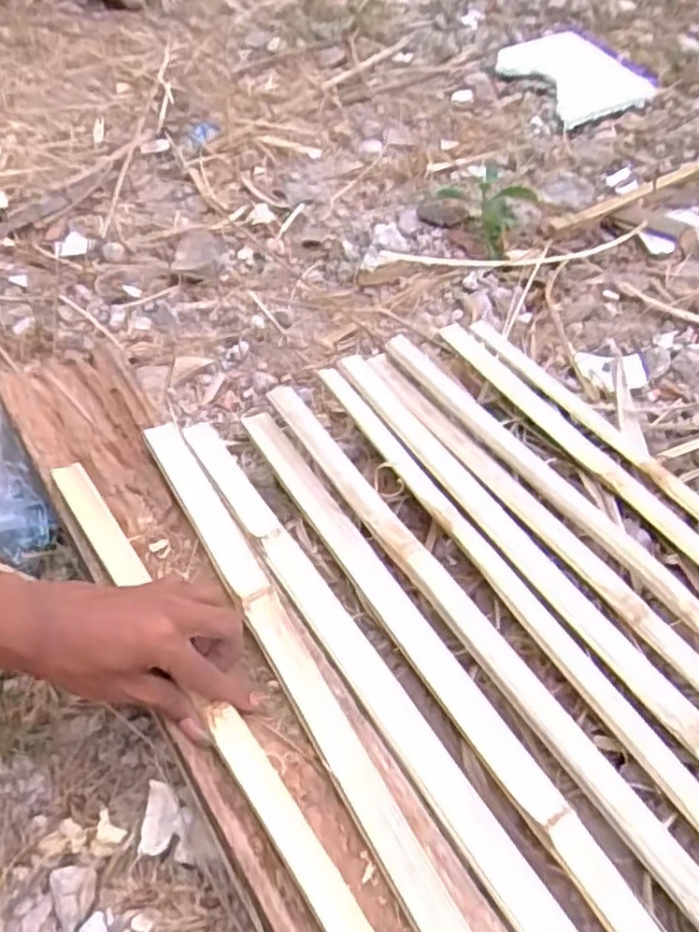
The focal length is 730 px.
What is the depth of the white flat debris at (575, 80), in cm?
125.4
